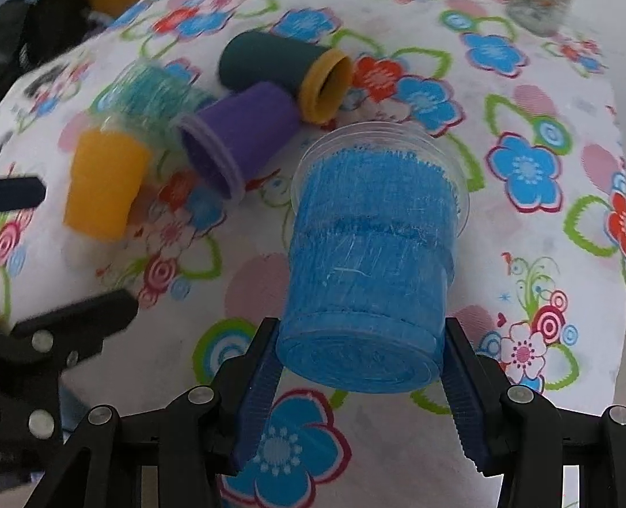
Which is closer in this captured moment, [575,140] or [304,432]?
[304,432]

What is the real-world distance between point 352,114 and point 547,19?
1.064ft

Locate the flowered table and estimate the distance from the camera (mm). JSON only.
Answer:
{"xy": [535, 165], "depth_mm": 265}

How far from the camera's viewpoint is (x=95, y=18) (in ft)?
2.444

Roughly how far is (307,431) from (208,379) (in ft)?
0.240

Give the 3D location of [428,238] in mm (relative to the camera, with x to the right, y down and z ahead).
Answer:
(36, -5, 106)

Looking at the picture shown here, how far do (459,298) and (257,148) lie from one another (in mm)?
173

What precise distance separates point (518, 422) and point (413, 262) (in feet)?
0.179

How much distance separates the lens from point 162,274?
250 millimetres

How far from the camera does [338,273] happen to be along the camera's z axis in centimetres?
10.0

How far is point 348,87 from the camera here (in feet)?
0.944

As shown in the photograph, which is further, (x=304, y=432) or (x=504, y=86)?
(x=504, y=86)

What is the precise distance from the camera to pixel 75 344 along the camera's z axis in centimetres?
9.3

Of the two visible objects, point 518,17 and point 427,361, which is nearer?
point 427,361

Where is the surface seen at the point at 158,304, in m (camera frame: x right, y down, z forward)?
(-0.114, 0.038, 0.242)

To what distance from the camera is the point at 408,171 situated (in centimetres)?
11.6

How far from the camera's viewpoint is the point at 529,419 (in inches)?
2.43

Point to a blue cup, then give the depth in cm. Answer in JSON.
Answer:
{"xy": [368, 256], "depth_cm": 10.1}

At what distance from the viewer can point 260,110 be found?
229 mm
